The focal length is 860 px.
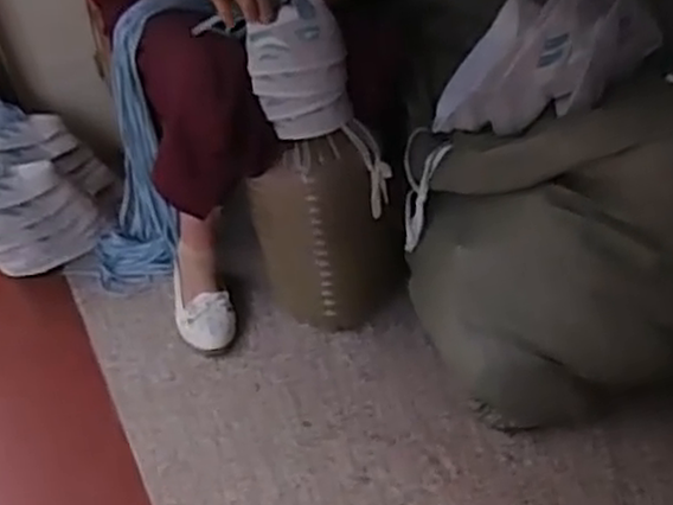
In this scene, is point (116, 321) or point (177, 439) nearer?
point (177, 439)

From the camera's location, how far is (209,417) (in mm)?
1264

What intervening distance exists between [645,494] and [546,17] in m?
0.619

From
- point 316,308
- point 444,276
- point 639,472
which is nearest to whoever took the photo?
point 639,472

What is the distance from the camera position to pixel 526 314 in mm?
1117

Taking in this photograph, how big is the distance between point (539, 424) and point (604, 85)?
45.8 cm

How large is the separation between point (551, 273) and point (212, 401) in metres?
0.539

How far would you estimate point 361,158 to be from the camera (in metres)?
1.248

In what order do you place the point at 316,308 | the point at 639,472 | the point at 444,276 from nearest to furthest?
the point at 639,472
the point at 444,276
the point at 316,308

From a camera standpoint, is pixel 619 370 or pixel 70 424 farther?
pixel 70 424

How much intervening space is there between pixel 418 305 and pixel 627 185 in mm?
399

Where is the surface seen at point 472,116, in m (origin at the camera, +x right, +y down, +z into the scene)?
(0.187, -0.182, 1.179)

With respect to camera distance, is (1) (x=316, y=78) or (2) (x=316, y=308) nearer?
(1) (x=316, y=78)

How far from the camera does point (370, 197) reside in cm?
126.4

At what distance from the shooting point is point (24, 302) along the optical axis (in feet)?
4.978

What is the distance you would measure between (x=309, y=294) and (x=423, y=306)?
19.8 cm

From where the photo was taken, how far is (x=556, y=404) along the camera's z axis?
3.743ft

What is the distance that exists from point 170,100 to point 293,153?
0.197 m

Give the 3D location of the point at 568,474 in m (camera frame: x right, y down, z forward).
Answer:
(0.309, 0.295, 1.094)

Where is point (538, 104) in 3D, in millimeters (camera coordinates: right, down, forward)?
(266, -191, 1130)

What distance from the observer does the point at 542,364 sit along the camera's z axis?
3.707 ft

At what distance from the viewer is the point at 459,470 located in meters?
1.119

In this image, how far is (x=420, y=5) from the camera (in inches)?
55.00
